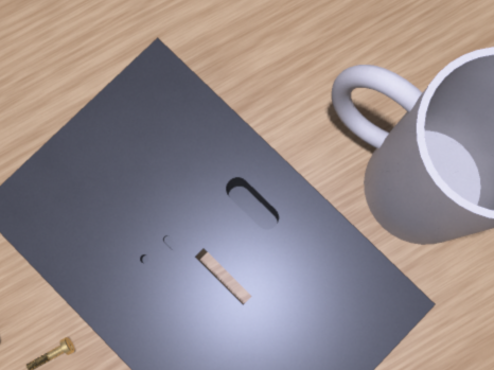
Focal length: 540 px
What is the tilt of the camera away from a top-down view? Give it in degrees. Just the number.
12
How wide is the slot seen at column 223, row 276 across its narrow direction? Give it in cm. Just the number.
0.7
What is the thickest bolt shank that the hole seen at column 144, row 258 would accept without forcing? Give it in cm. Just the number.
0.5
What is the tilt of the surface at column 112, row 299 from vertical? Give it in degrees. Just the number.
90
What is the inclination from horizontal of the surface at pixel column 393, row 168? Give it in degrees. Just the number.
90
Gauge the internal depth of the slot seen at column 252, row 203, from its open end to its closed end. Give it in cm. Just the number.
2.5
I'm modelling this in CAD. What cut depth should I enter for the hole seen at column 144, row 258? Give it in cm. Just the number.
0.7
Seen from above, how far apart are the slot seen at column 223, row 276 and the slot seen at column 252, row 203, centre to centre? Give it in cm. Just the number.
4.1
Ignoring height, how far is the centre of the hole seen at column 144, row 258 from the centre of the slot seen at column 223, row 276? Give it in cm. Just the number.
4.2
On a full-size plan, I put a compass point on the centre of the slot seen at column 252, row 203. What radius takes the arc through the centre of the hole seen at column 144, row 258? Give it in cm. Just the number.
6.4
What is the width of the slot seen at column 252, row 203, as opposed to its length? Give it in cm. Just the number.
1.3
